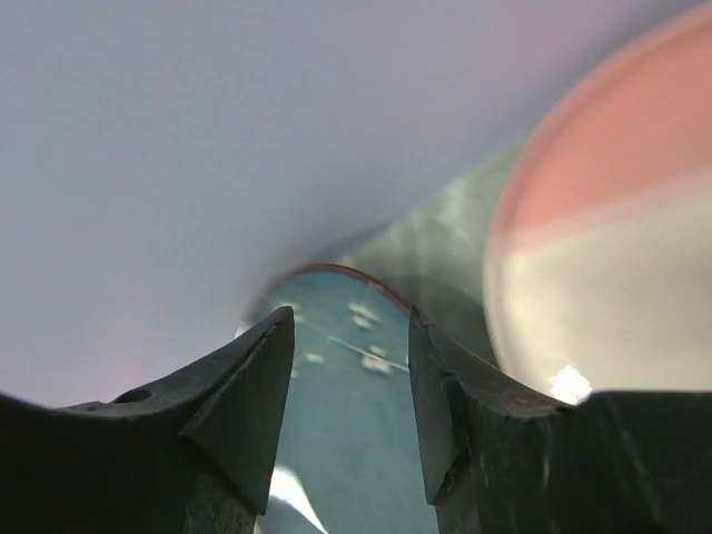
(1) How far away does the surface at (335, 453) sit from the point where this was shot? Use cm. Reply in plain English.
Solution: Estimated at 28.1 cm.
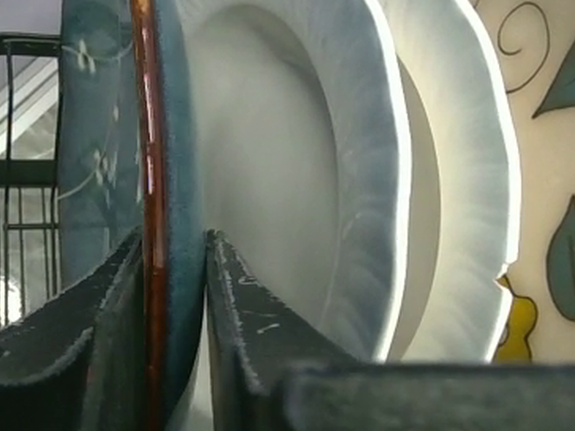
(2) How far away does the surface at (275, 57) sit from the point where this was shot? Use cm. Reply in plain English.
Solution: Estimated at 20.3 cm.
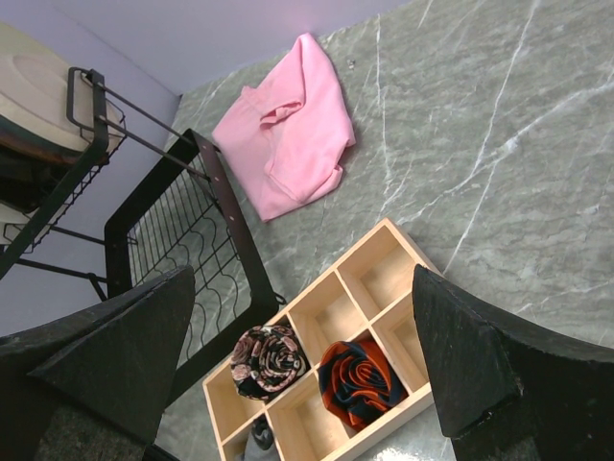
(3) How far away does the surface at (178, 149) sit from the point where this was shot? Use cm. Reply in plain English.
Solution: Estimated at 70.0 cm.
